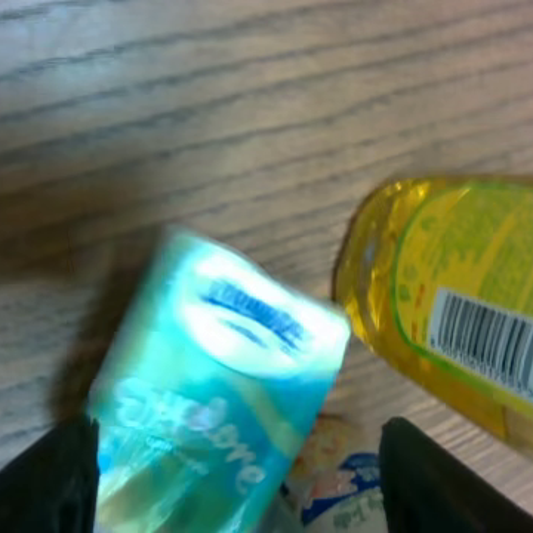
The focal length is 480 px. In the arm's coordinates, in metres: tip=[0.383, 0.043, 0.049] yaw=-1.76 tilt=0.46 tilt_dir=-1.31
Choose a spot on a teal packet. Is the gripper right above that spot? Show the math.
Teal packet: at (215, 382)
Spot straight below the gripper: (210, 386)
Gap right in the picture ≈ 0.002 m
Gap up in the picture ≈ 0.000 m
Picture right, in the arm's axes = (cos(yaw), sin(yaw)) = (cos(-1.76), sin(-1.76)) = (-0.188, -0.982)
Picture up, in the arm's axes = (-sin(yaw), cos(yaw)) = (0.982, -0.188)
Move = gap right × picture right + gap up × picture up = 0.002 × (-0.188, -0.982) + 0.000 × (0.982, -0.188) = (0.000, -0.002) m
Target = tip + move = (0.383, 0.043) + (0.000, -0.002) = (0.383, 0.041) m
Length of the move = √(0.000² + (-0.002)²) = 0.002 m
Lined up (within 0.02 m)? 0.002 < 0.02, so yes
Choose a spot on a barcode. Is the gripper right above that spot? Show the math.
Barcode: at (487, 338)
Spot straight below the gripper: (210, 386)
Gap right in the picture ≈ 0.053 m
Gap up in the picture ≈ 0.016 m
Picture right, in the arm's axes = (cos(yaw), sin(yaw)) = (cos(-1.76), sin(-1.76)) = (-0.188, -0.982)
Picture up, in the arm's axes = (-sin(yaw), cos(yaw)) = (0.982, -0.188)
Move = gap right × picture right + gap up × picture up = 0.053 × (-0.188, -0.982) + 0.016 × (0.982, -0.188) = (0.006, -0.055) m
Target = tip + move = (0.383, 0.043) + (0.006, -0.055) = (0.389, -0.012) m
Length of the move = √(0.006² + (-0.055)²) = 0.055 m
Lined up (within 0.02 m)? 0.055 ≥ 0.02, so no
